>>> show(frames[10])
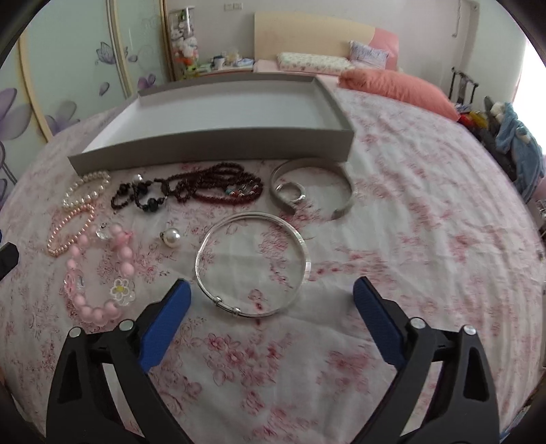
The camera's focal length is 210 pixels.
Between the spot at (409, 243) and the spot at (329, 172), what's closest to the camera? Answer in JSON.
{"result": "spot at (409, 243)"}

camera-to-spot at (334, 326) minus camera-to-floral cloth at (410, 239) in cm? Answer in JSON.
{"result_cm": -3.4}

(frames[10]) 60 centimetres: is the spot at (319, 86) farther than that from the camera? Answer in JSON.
{"result": false}

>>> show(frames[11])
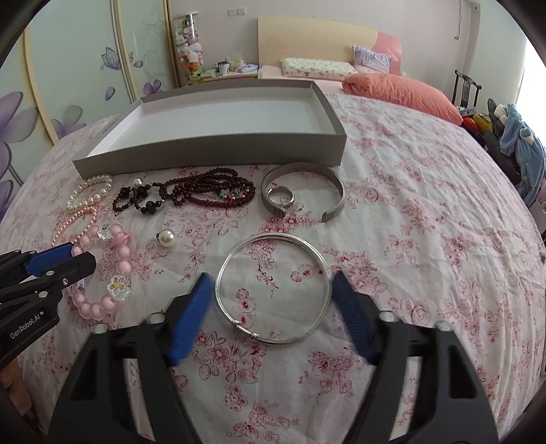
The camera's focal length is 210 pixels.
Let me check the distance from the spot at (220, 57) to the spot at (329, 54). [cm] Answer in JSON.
{"result_cm": 109.7}

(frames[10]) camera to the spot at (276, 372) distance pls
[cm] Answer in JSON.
{"result_cm": 9.0}

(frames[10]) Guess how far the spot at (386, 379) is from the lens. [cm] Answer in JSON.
{"result_cm": 8.2}

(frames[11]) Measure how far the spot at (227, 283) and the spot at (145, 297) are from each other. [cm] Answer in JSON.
{"result_cm": 5.9}

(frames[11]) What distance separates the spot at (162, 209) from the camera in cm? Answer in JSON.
{"result_cm": 16.3}

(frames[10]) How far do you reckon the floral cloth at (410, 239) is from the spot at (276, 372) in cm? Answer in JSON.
{"result_cm": 13.2}

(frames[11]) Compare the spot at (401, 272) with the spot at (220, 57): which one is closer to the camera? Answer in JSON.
{"result": "spot at (401, 272)"}

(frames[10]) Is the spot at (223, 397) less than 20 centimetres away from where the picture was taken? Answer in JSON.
{"result": true}

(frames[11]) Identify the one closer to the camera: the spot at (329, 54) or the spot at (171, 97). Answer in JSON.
{"result": "spot at (171, 97)"}

